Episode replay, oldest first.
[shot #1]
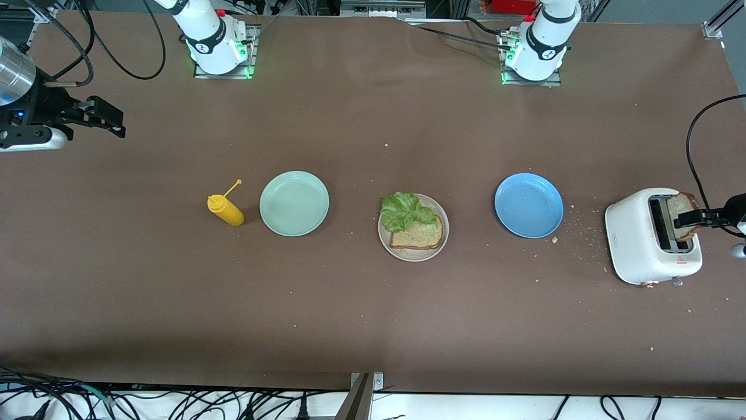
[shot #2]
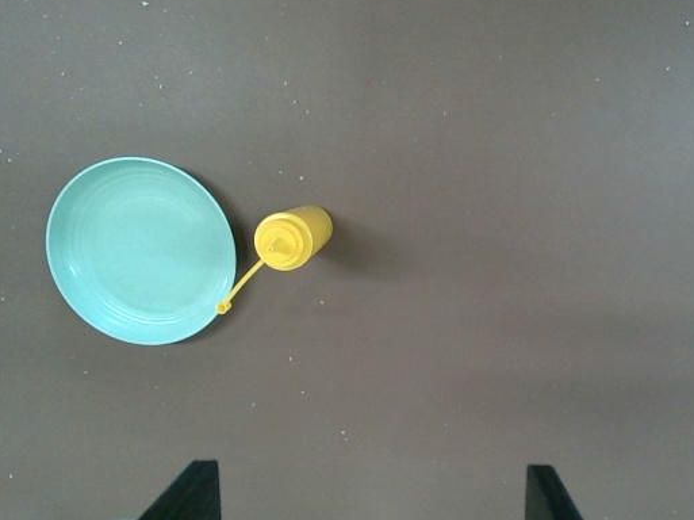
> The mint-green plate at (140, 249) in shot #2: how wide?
Around 19.5 centimeters.
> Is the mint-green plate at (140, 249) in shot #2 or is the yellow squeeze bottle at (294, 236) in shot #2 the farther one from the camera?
The mint-green plate.
